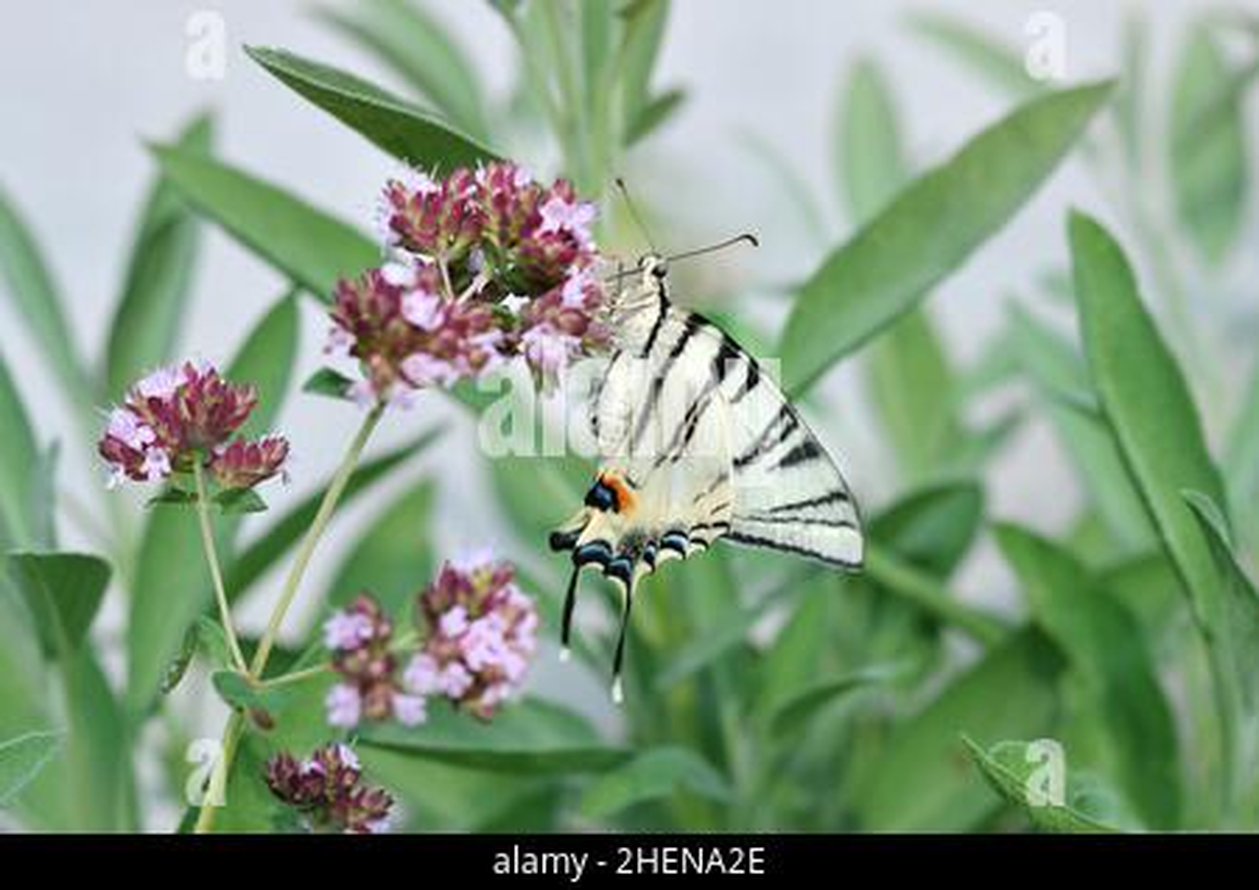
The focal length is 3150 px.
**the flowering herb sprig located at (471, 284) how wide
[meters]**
The flowering herb sprig located at (471, 284): about 0.032 m.

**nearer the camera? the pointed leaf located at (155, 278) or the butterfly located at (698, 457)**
The butterfly sits closer.

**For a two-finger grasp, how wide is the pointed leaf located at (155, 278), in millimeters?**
Somewhere near 11 mm.

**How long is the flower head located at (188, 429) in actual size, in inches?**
About 0.8 in, I think.

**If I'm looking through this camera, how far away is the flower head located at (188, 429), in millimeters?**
I'd say 344 mm.

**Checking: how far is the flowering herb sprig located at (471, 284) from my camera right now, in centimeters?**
Somewhere near 35.1 cm.

